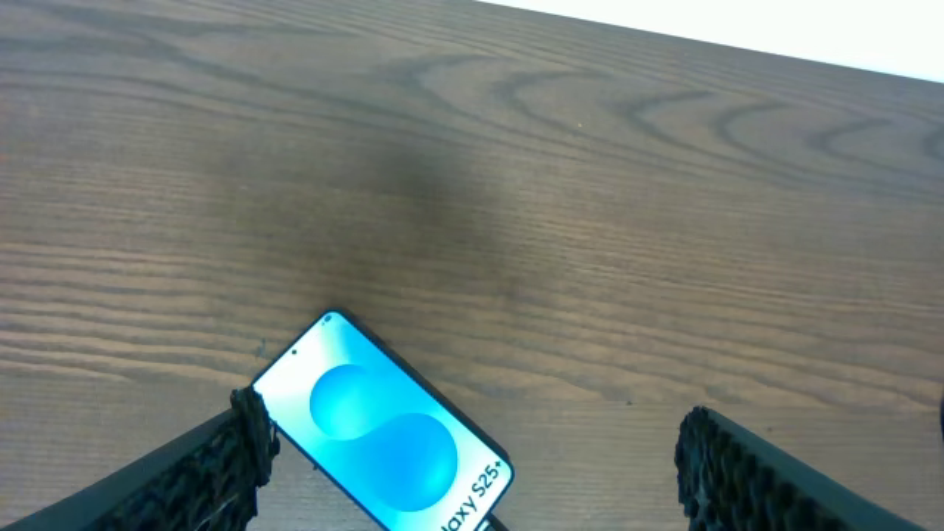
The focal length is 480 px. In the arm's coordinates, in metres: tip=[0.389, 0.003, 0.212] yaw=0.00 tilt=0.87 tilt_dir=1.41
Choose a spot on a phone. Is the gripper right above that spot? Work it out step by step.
Phone: at (401, 450)
Where the gripper would land: (406, 454)
Error right in the image ≈ -0.003 m
Error up in the image ≈ 0.003 m
Image right, in the arm's axes = (cos(yaw), sin(yaw)) = (cos(0.00), sin(0.00)) = (1.000, 0.000)
Image up, in the arm's axes = (-sin(yaw), cos(yaw)) = (0.000, 1.000)
Move = error right × image right + error up × image up = -0.003 × (1.000, 0.000) + 0.003 × (0.000, 1.000) = (-0.003, 0.003) m
Goal = tip + move = (0.389, 0.003) + (-0.003, 0.003) = (0.386, 0.006) m
Length of the move = √((-0.003)² + 0.003²) = 0.004 m
Lined up (within 0.02 m)? 0.004 < 0.02, so yes
